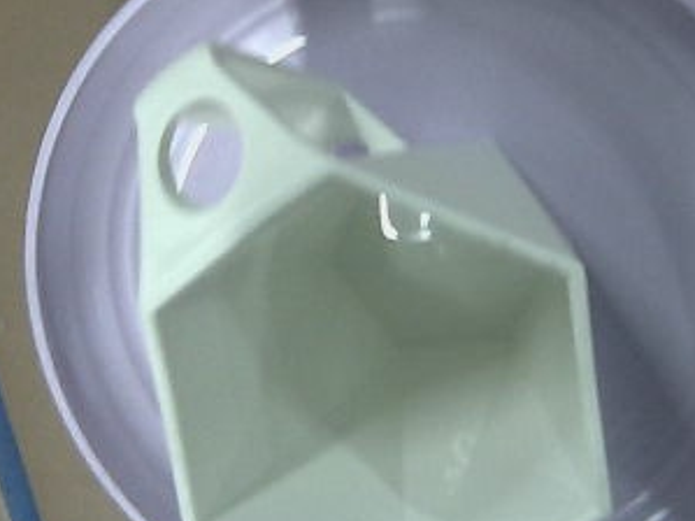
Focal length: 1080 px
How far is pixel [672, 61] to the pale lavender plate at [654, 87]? 0.8 cm
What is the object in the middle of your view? It is a pale green, angular cup-like container with a hole in its handle.
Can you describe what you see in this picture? A pale green, faceted cup-like container with a round hole in its handle sits on a round lavender dish, seen from close above.
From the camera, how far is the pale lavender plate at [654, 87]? 25.6 cm
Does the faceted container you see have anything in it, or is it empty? It looks empty.
